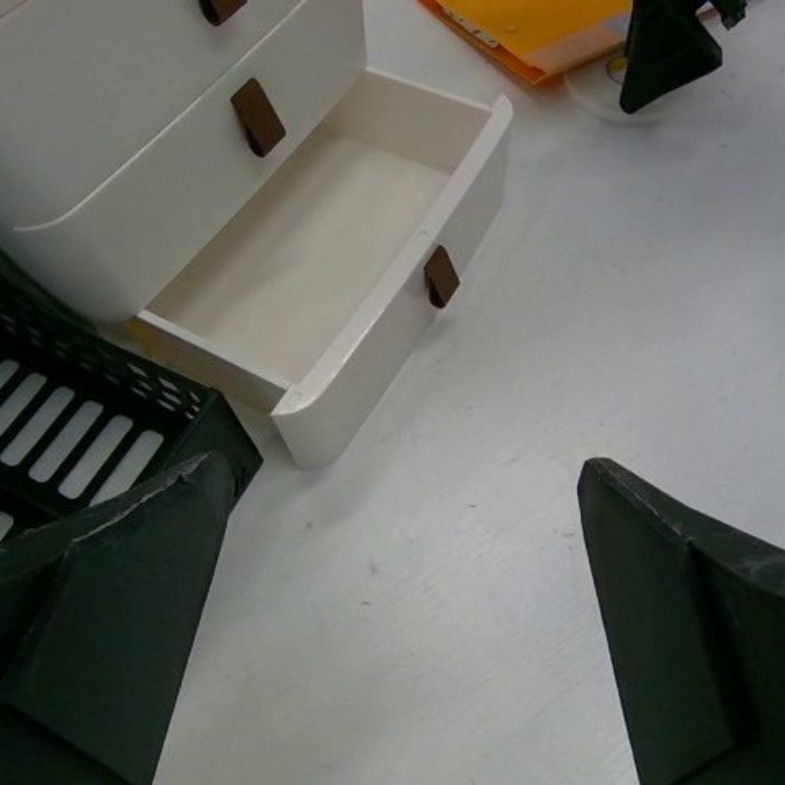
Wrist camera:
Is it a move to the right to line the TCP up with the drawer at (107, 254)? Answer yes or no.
no
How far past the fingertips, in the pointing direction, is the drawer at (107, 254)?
about 17.0 centimeters
